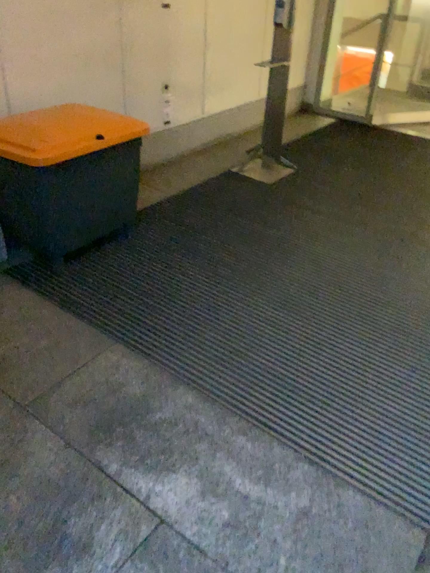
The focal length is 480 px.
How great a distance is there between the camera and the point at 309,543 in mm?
1431

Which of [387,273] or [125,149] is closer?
[125,149]

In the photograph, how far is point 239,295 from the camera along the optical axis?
251 centimetres

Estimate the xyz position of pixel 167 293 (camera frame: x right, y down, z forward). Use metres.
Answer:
(-0.24, 0.07, 2.50)

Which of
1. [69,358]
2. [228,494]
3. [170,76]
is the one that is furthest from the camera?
[170,76]

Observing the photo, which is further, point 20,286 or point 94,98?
point 94,98

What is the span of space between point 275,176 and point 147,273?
5.70ft

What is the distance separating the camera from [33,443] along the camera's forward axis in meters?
1.68

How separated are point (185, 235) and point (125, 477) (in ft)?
5.70

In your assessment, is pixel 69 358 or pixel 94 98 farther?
pixel 94 98

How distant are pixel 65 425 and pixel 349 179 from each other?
313 cm

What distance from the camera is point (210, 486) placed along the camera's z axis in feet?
5.16

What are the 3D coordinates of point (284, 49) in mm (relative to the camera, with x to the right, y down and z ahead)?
(521, -1713, 3520)

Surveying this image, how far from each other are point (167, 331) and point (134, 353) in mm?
214

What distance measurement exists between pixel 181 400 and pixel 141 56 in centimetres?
258

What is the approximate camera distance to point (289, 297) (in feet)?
8.26

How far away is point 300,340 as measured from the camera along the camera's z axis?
2.23m

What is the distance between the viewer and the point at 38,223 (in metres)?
2.38

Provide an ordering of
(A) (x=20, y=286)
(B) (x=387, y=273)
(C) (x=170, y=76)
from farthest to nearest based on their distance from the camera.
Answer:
(C) (x=170, y=76), (B) (x=387, y=273), (A) (x=20, y=286)

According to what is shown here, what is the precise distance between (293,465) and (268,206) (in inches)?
85.3

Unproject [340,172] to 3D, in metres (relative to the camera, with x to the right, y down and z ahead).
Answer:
(1.10, -0.94, 4.12)

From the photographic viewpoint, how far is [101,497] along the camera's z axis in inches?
59.9

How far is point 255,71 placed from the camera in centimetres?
468
